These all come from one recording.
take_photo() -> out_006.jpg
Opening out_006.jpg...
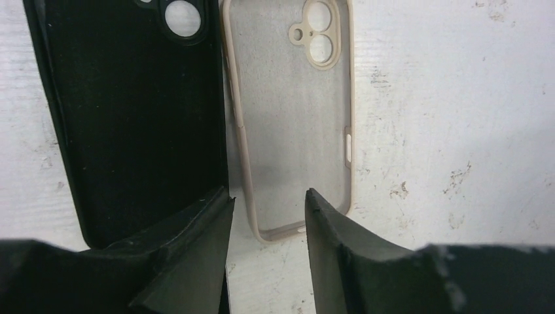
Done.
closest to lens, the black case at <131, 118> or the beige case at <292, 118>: the black case
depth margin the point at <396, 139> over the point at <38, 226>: 8 centimeters
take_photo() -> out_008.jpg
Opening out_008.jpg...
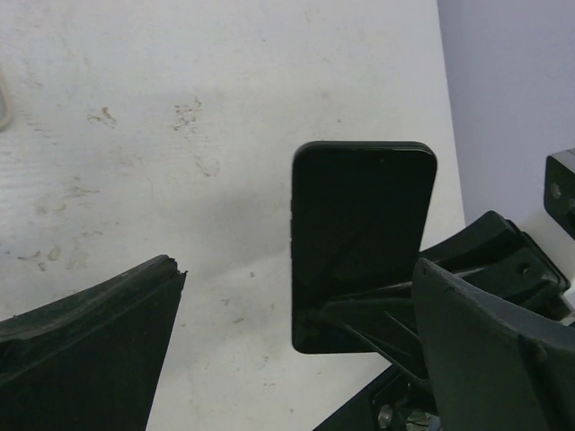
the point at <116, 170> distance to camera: 30 centimeters
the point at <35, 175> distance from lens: 27 centimeters
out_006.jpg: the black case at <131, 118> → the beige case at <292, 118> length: 9 centimeters
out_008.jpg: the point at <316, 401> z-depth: 43 centimeters
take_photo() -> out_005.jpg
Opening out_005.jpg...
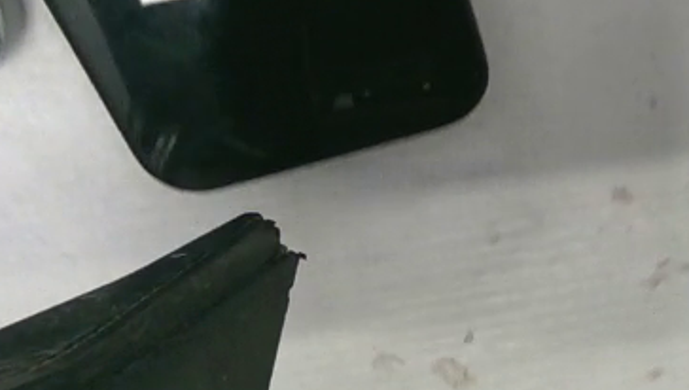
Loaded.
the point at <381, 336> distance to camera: 20 centimeters
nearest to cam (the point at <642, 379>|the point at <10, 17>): the point at <10, 17>
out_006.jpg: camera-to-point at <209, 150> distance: 16 centimeters
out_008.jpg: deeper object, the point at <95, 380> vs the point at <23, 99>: the point at <23, 99>
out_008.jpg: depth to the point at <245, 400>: 37 centimeters
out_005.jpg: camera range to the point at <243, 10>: 16 centimeters
